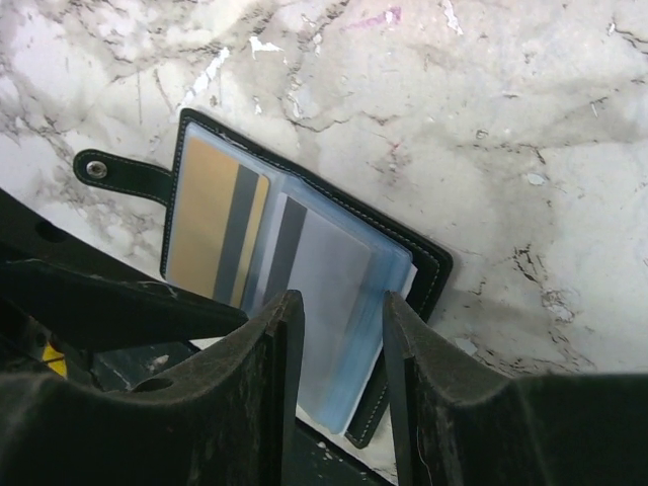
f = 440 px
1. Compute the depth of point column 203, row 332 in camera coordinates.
18.6cm
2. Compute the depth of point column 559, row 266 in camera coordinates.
13.7cm
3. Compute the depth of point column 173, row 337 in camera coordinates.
18.7cm
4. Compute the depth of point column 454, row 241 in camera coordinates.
15.8cm
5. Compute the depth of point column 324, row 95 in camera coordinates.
18.0cm
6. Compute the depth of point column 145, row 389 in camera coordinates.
7.3cm
